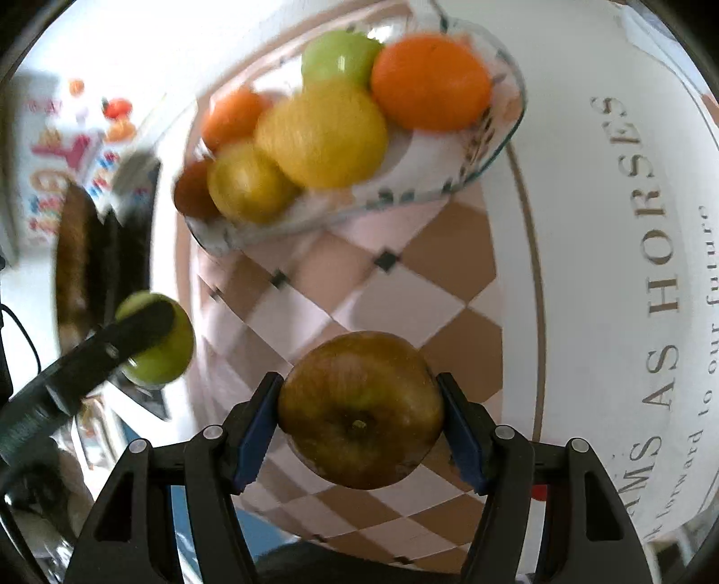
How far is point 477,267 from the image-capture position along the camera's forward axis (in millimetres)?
133

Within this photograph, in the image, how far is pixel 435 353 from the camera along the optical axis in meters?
0.145

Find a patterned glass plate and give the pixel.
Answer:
(490, 157)

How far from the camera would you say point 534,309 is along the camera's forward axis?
0.394 ft

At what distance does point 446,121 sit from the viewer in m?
0.102

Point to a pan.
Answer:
(77, 252)

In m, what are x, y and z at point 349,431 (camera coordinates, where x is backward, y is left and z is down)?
(-0.083, 0.003, 0.041)

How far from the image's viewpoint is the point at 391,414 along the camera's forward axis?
0.080 meters

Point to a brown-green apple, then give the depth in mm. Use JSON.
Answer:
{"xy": [360, 409], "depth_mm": 81}

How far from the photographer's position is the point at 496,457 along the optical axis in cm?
6.2

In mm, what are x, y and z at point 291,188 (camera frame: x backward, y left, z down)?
(-149, 38, -69)

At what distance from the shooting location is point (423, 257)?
14.6cm

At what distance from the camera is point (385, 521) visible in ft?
0.526

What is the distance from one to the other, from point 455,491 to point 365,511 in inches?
2.93

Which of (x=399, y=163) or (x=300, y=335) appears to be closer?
(x=399, y=163)

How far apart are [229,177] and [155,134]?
380 mm

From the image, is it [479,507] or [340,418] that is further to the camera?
[479,507]

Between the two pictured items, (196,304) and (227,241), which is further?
(196,304)

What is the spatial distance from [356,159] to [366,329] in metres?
0.094

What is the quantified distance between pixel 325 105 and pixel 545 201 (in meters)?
0.118
